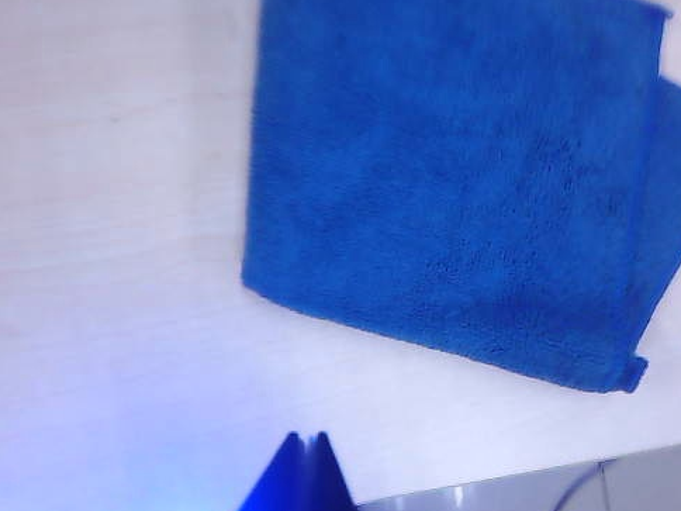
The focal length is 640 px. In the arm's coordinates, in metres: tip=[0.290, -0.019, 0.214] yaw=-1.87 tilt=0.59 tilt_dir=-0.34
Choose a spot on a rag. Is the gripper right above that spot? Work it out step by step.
Rag: at (470, 138)
Going straight down, the gripper lands at: (337, 299)
Gap right in the picture ≈ 0.053 m
Gap up in the picture ≈ 0.066 m
Picture right, in the arm's axes = (cos(yaw), sin(yaw)) = (cos(-1.87), sin(-1.87)) = (-0.295, -0.956)
Picture up, in the arm's axes = (-sin(yaw), cos(yaw)) = (0.956, -0.295)
Move = gap right × picture right + gap up × picture up = 0.053 × (-0.295, -0.956) + 0.066 × (0.956, -0.295) = (0.047, -0.070) m
New position = tip + move = (0.290, -0.019) + (0.047, -0.070) = (0.337, -0.089) m
Distance to move = √(0.047² + (-0.070)²) = 0.084 m
Lined up (within 0.02 m)? 0.084 ≥ 0.02, so no
